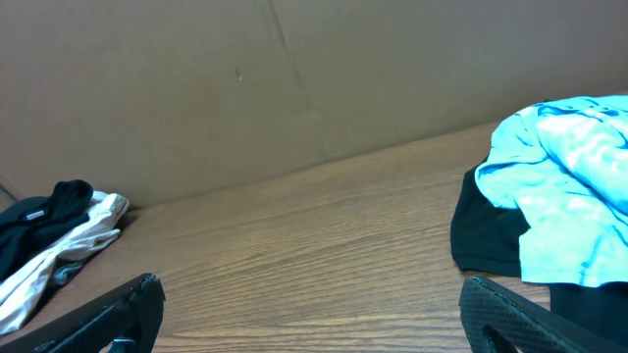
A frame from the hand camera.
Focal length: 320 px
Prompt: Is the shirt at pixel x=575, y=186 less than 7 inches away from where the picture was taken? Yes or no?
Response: No.

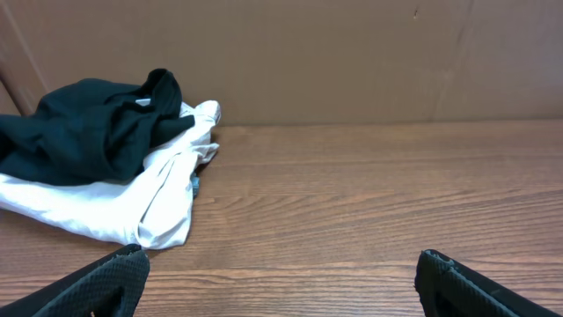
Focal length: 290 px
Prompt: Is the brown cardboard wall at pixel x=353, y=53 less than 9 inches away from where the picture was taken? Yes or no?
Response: No.

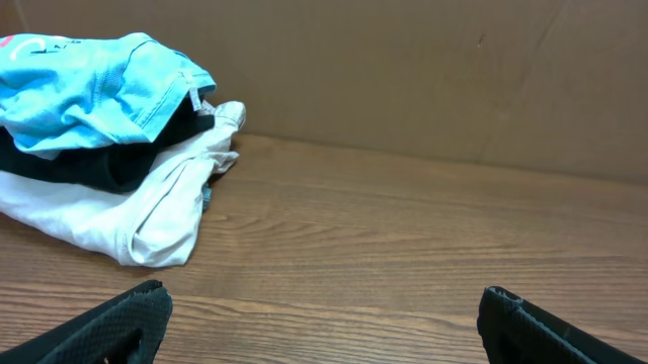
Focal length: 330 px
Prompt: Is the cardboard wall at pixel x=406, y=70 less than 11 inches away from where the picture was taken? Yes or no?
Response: No.

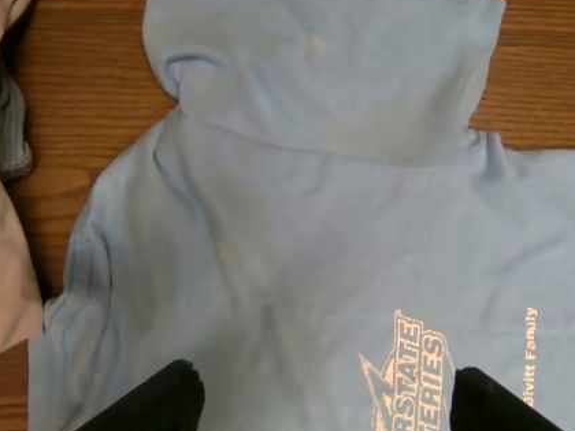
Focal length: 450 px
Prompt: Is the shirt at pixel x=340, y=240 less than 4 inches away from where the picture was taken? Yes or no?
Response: No.

